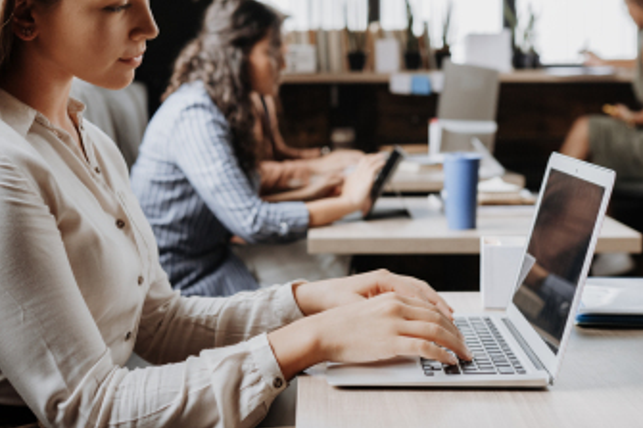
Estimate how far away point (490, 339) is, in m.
1.004
